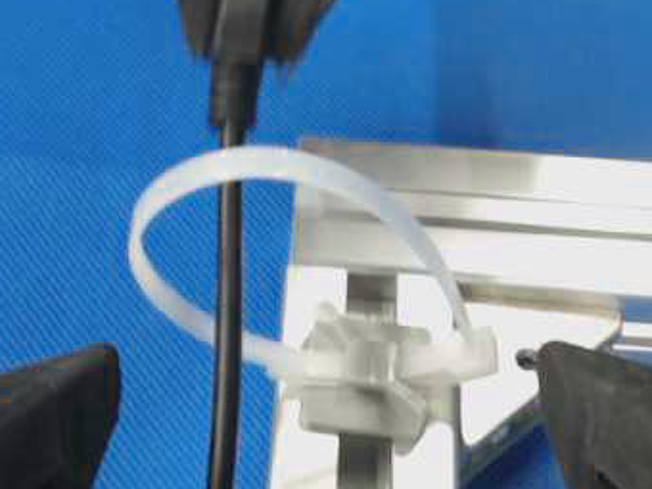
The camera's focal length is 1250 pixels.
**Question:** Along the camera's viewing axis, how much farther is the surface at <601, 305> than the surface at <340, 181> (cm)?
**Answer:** 5.8

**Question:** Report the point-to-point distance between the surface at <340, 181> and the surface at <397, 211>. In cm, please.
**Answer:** 0.9

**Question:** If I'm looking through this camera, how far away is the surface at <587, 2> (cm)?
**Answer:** 29.2

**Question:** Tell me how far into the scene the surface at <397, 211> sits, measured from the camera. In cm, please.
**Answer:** 15.9

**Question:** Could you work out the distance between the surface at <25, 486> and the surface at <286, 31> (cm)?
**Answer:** 7.6

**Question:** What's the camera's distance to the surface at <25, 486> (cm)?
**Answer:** 12.1

